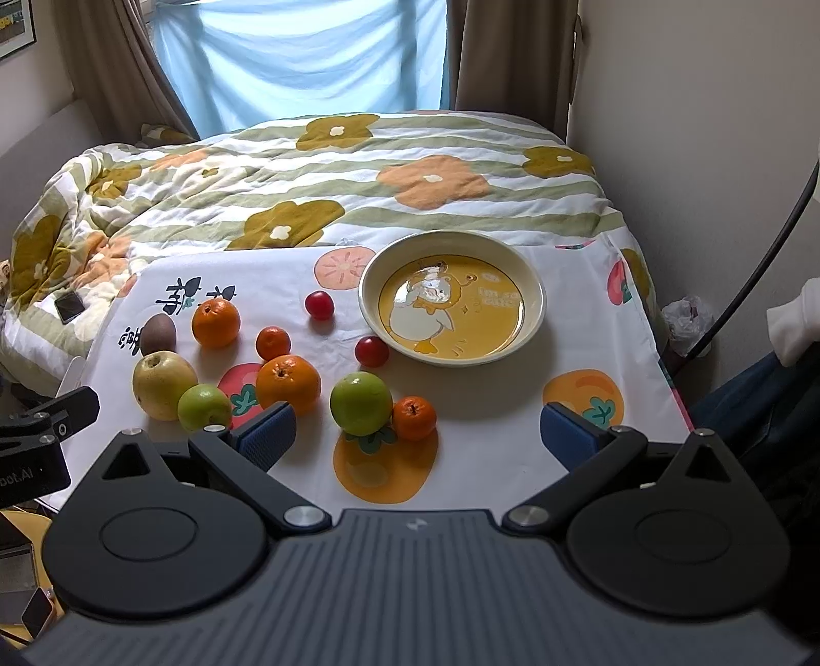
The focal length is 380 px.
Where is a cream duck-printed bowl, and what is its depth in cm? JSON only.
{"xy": [532, 287], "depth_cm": 41.3}
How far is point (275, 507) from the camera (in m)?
0.059
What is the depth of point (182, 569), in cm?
3.8
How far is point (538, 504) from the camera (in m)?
0.060
